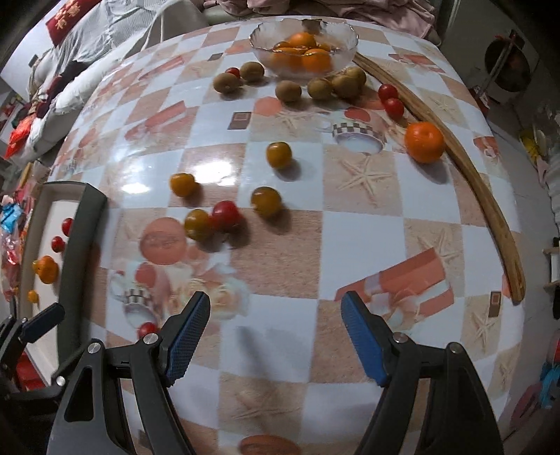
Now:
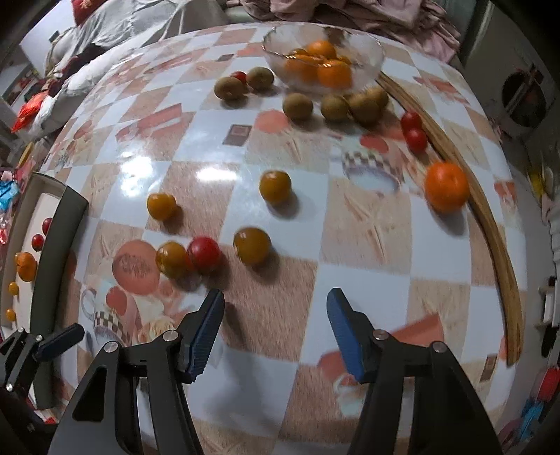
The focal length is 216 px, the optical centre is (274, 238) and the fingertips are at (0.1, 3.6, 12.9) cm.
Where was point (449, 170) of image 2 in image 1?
[424, 127]
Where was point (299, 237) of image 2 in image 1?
[304, 193]
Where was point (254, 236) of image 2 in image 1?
[267, 193]
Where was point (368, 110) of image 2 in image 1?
[348, 88]
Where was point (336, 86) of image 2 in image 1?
[319, 70]
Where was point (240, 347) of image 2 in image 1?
[264, 291]
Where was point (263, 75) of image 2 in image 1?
[254, 68]
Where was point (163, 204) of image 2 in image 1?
[185, 181]
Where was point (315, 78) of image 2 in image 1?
[300, 66]
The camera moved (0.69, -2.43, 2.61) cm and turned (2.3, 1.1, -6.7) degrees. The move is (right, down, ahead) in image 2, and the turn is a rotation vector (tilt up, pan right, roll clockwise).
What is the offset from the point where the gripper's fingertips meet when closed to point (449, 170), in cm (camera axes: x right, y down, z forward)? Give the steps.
Same point in image 1: (424, 127)
Lens distortion: noticeable, but triangulation still works here
Without the rotation = (424, 127) rotated by (-2.3, -1.1, 6.7) degrees = (426, 156)
Disparity in x = 426 - 449 = -23 px
Pixels from centre = 426 - 274 = 152 px
Depth = (focal length * move right - pixels from centre * move ahead) / disparity = (216 * 0.69 - 152 * 2.61) / (-23) = (149.04 - 396.72) / (-23) = -247.68 / (-23) = 10.8 cm
Right of the camera ≈ 12.2 cm
Down from the camera ≈ -4.7 cm
From the fingertips = (right, down, depth) - fingertips = (12.2, -4.7, 10.8) - (0.1, 3.6, 12.9) = (12.1, -8.3, -2.1) cm
Is that point where the fingertips would close? no
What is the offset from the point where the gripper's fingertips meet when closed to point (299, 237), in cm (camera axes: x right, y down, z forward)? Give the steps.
Same point in image 1: (304, 193)
Lens distortion: small
Without the rotation = (304, 193) rotated by (-2.3, -1.1, 6.7) degrees = (304, 206)
Disparity in y = 206 - 237 = -31 px
Pixels from centre = 206 - 238 = -32 px
Depth = (focal length * move down - pixels from centre * move ahead) / disparity = (216 * (-2.43) - (-32) * 2.61) / (-31) = (-524.88 - (-83.52)) / (-31) = -441.36 / (-31) = 14.2 cm
Right of the camera = (x - centre x) * depth / focal length = (299 - 274) * 14.2 / 216 = 1.6 cm
Down from the camera = (y - centre y) * depth / focal length = (237 - 238) * 14.2 / 216 = -0.1 cm
From the fingertips = (right, down, depth) - fingertips = (1.6, -0.1, 14.2) - (0.1, 3.6, 12.9) = (1.5, -3.7, 1.3) cm
Is that point where the fingertips would close? no
